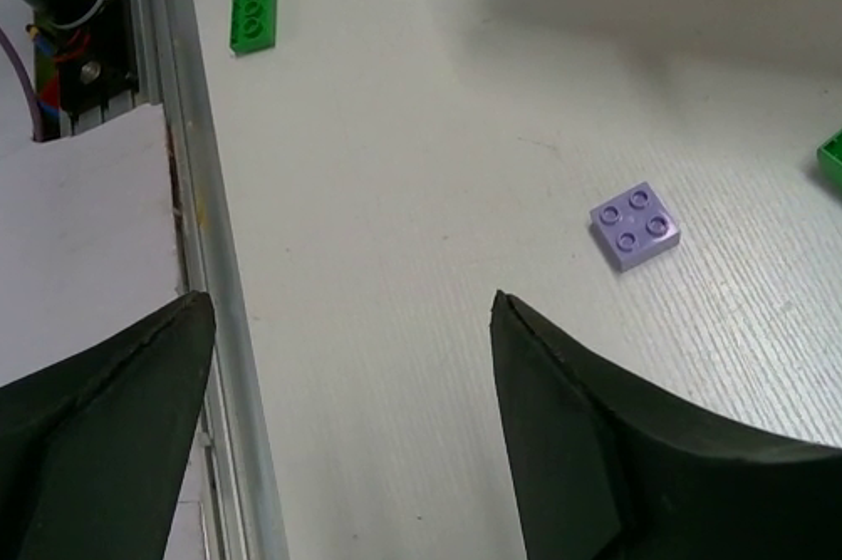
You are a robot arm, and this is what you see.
Suppose a toy car drives from the green brick near (254,12) straight to the photo's right side. Does it have to cross the middle of the photo?
(1) yes
(2) no
1

Which way should I push the green brick near (254,12) to get it closer to the purple brick near (634,227): left or right, from the camera's view?
(1) left
(2) right
2

